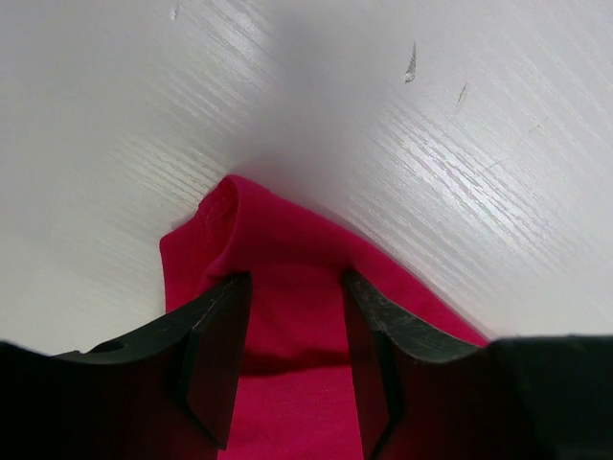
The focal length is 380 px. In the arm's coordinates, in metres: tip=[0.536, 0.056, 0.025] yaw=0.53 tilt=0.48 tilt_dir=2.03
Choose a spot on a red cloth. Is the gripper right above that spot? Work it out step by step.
Red cloth: at (294, 411)
Spot straight below the gripper: (294, 276)
Error right in the picture ≈ -0.002 m
Error up in the picture ≈ -0.078 m
Picture right, in the arm's axes = (cos(yaw), sin(yaw)) = (cos(0.53), sin(0.53)) = (0.863, 0.506)
Picture up, in the arm's axes = (-sin(yaw), cos(yaw)) = (-0.506, 0.863)
Move = error right × picture right + error up × picture up = -0.002 × (0.863, 0.506) + (-0.078) × (-0.506, 0.863) = (0.038, -0.068) m
New position = tip + move = (0.536, 0.056) + (0.038, -0.068) = (0.574, -0.012) m
Length of the move = √(0.038² + (-0.068)²) = 0.078 m
Lined up (within 0.02 m)? 0.078 ≥ 0.02, so no
